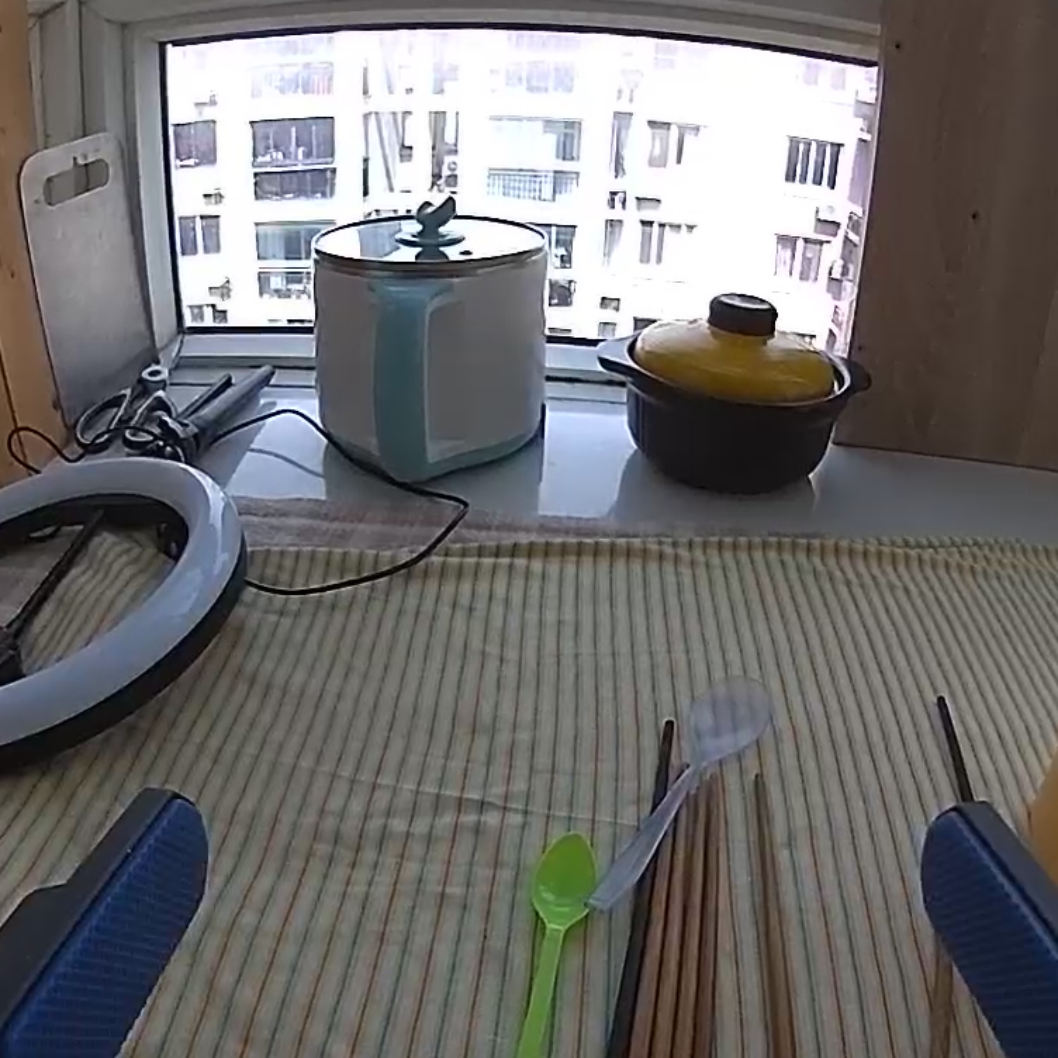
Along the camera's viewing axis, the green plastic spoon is 314 mm out.
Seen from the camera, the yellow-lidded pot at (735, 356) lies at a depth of 565 mm.
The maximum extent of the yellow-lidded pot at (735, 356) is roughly 137 mm.
